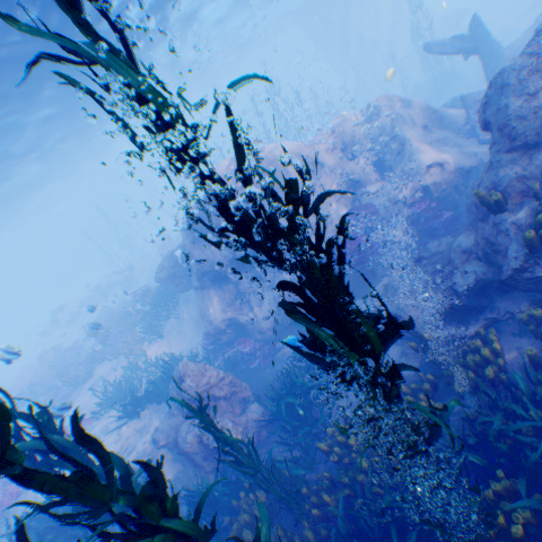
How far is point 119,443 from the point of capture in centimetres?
1265

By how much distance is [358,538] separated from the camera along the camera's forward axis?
5658 millimetres

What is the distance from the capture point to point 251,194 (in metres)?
2.67

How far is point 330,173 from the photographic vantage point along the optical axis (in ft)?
45.6

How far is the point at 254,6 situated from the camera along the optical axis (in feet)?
105

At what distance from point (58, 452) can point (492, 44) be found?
21167 millimetres

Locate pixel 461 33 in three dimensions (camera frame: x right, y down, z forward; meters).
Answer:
(21.82, -26.88, 43.22)

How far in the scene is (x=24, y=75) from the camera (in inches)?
661

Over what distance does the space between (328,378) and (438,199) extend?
277 inches

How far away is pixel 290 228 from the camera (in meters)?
2.38

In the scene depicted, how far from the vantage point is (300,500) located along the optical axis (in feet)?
21.5

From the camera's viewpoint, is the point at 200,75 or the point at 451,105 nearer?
the point at 451,105

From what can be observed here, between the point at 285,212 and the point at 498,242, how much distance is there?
584cm

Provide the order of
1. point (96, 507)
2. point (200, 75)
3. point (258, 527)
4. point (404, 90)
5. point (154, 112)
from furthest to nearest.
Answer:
point (200, 75) → point (404, 90) → point (258, 527) → point (96, 507) → point (154, 112)

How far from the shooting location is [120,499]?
2707 millimetres

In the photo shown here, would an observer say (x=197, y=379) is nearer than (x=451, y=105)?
Yes

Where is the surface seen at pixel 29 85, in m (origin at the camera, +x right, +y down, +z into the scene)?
(-10.97, -8.34, 17.99)

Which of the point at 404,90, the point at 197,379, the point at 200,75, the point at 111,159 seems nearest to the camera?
the point at 197,379

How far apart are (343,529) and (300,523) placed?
158cm

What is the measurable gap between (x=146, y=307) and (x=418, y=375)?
19915mm

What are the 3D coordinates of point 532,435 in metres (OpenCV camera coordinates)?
(3.80, 2.39, 4.86)

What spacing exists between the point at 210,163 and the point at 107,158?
6077 cm

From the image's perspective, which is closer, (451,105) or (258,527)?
(258,527)
